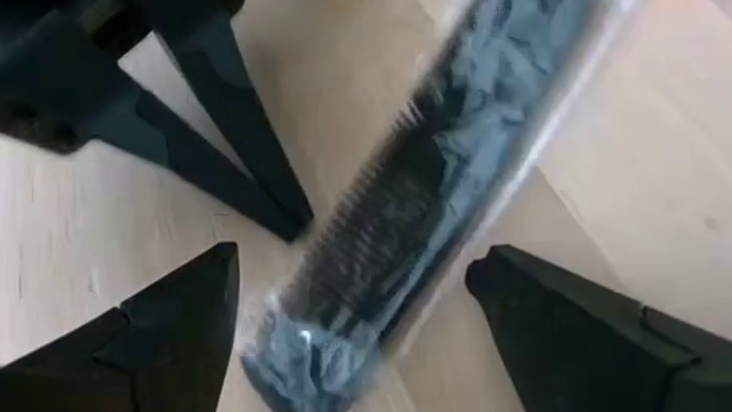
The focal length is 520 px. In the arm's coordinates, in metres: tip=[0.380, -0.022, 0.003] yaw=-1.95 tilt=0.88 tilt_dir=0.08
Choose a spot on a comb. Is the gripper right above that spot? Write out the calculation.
Comb: pixel (451, 157)
Spot straight below the gripper: (371, 267)
Error right in the image ≈ 0.020 m
Error up in the image ≈ 0.022 m
Image right, in the arm's axes = (cos(yaw), sin(yaw)) = (cos(-1.95), sin(-1.95)) = (-0.370, -0.929)
Image up, in the arm's axes = (-sin(yaw), cos(yaw)) = (0.929, -0.370)
Move = error right × image right + error up × image up = 0.020 × (-0.370, -0.929) + 0.022 × (0.929, -0.370) = (0.013, -0.027) m
New position = tip + move = (0.380, -0.022) + (0.013, -0.027) = (0.393, -0.049) m
Distance to move = √(0.013² + (-0.027)²) = 0.030 m
Lined up (within 0.02 m)? 0.030 ≥ 0.02, so no
